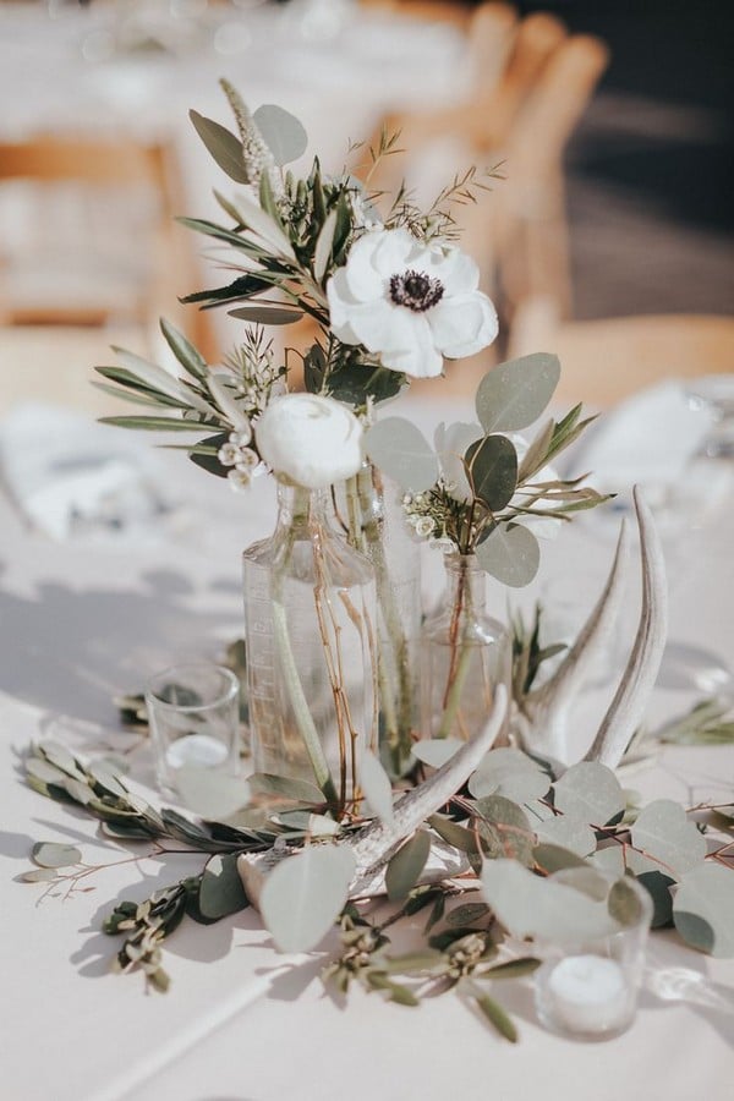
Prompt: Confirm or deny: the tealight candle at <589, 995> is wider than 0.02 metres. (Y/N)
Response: Y.

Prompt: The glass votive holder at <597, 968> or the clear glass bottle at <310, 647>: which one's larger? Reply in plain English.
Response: The bigger one is the clear glass bottle.

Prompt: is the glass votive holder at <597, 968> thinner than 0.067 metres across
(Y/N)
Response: Y.

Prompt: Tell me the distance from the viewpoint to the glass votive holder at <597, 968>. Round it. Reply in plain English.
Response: Maybe 0.77 metres.

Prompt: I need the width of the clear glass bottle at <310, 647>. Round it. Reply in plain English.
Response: About 0.06 metres across.

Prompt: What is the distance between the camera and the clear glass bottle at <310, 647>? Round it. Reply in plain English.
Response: The depth is 0.87 metres.

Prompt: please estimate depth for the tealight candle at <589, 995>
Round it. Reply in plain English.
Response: The depth is 0.76 metres.

